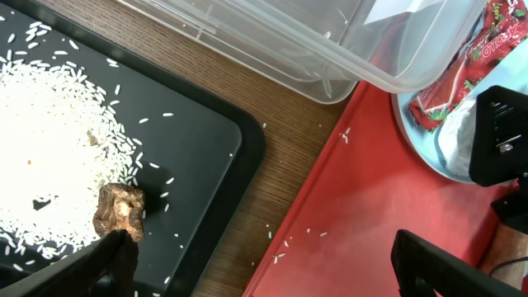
Tell me whether the rice crumbs at (49, 140) is left or right of the end effector. Tell me briefly.
Left!
Tell me whether the black tray at (207, 140) is left or right of the end effector. Tell me briefly.
Left!
From the fingertips, how far forward (along the gripper axis) is the black tray at (207, 140)? Tell me briefly.
Still 11.1 centimeters.
How much further along its pointing direction must the tool tip go to reach the level of the rice crumbs at (49, 140)? Tell me briefly.
Something like 9.0 centimeters.
